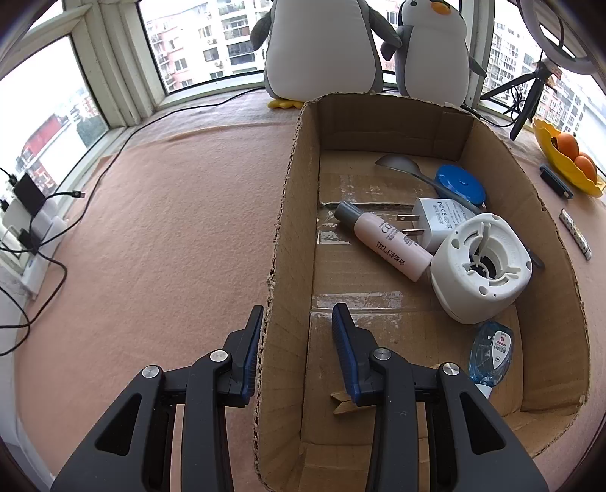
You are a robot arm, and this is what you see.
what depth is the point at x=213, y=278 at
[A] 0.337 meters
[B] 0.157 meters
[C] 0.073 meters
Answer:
B
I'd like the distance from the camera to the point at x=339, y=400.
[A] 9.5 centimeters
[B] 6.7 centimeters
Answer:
A
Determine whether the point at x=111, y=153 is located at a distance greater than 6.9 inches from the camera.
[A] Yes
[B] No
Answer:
A
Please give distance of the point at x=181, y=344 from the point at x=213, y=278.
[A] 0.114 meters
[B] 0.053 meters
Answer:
B
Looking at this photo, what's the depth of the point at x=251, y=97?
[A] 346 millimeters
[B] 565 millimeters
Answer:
A
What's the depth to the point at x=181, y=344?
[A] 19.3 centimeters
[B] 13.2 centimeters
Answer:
B
